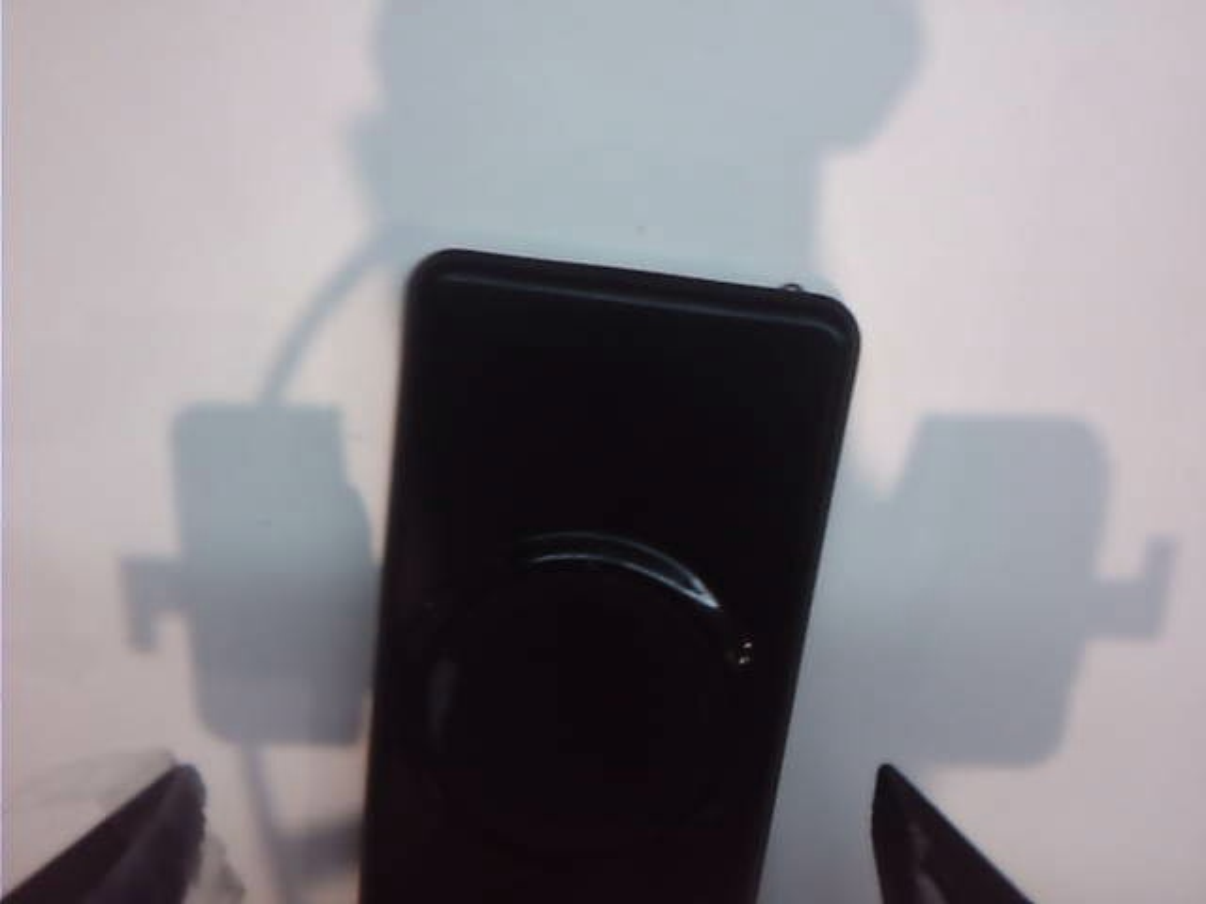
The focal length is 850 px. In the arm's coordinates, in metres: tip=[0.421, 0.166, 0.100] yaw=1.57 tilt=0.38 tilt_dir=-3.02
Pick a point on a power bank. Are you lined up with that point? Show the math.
Power bank: pixel (603, 603)
Spot straight below the gripper: (574, 639)
Offset right in the image ≈ 0.004 m
Offset up in the image ≈ 0.006 m
Image right, in the arm's axes = (cos(yaw), sin(yaw)) = (cos(1.57), sin(1.57)) = (0.001, 1.000)
Image up, in the arm's axes = (-sin(yaw), cos(yaw)) = (-1.000, 0.001)
Move = offset right × image right + offset up × image up = 0.004 × (0.001, 1.000) + 0.006 × (-1.000, 0.001) = (-0.006, 0.004) m
Target = tip + move = (0.421, 0.166) + (-0.006, 0.004) = (0.415, 0.170) m
Length of the move = √((-0.006)² + 0.004²) = 0.007 m
Lined up (within 0.02 m)? 0.007 < 0.02, so yes
